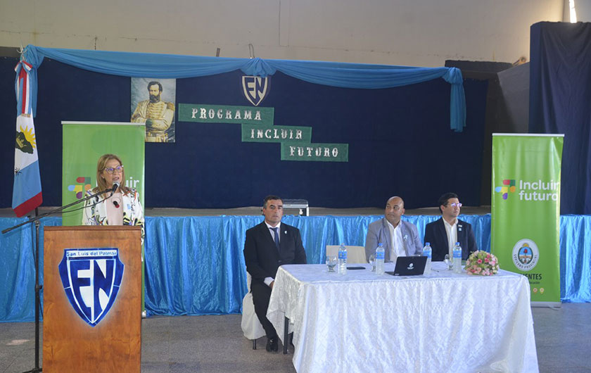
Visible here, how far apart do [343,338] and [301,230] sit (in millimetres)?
2153

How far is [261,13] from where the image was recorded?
8.15m

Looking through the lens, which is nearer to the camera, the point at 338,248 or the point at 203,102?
the point at 338,248

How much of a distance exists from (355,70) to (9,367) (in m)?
5.35

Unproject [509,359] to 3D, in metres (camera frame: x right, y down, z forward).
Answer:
(1.38, 1.11, 3.51)

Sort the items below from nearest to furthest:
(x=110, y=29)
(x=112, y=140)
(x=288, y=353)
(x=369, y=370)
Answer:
(x=369, y=370)
(x=288, y=353)
(x=112, y=140)
(x=110, y=29)

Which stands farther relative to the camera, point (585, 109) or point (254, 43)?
point (254, 43)

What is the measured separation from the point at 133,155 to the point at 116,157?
1.46m

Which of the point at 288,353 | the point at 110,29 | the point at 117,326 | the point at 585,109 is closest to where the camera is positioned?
the point at 117,326

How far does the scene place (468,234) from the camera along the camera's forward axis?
15.4 ft

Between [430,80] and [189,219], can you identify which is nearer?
[189,219]

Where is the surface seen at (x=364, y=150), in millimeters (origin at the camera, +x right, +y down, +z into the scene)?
(1025, -536, 8047)

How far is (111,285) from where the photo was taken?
107 inches

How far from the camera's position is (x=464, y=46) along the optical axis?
880cm

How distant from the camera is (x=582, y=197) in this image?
652cm

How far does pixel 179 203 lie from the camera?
7492 millimetres

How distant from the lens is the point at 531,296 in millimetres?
5461

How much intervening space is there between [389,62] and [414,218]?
12.7 feet

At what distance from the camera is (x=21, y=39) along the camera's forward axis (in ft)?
24.2

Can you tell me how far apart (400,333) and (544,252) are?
2840mm

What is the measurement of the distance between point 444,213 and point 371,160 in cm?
338

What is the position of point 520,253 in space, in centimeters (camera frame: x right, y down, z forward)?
(227, 67, 548)

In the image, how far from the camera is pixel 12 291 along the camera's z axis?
15.5ft
